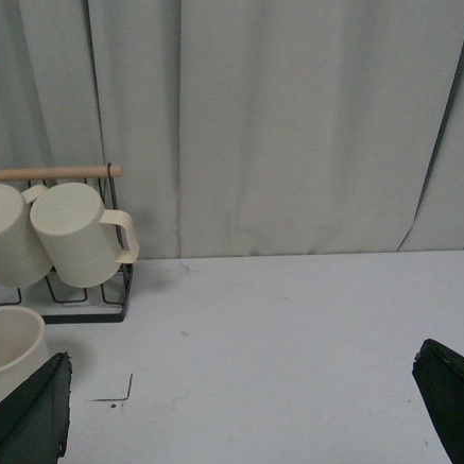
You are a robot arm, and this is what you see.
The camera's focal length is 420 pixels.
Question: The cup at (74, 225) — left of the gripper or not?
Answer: yep

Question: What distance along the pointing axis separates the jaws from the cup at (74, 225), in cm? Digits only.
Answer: 30.7

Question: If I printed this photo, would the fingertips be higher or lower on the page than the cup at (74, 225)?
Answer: lower

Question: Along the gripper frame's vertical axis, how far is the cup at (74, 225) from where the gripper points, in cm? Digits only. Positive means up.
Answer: -11.2

